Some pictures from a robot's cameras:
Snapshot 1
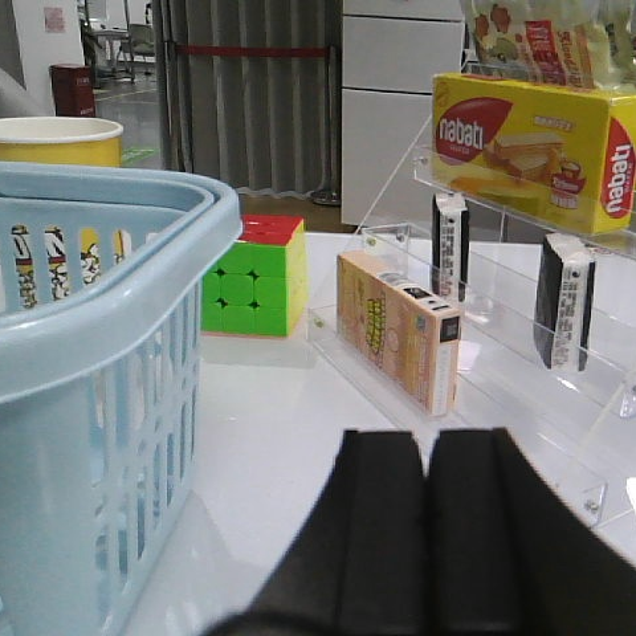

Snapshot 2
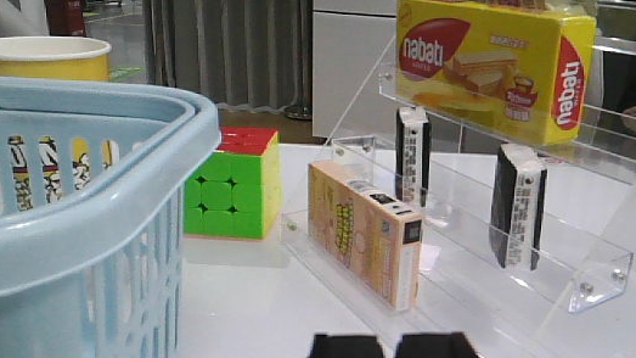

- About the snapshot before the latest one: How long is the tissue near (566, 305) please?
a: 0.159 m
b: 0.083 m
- b
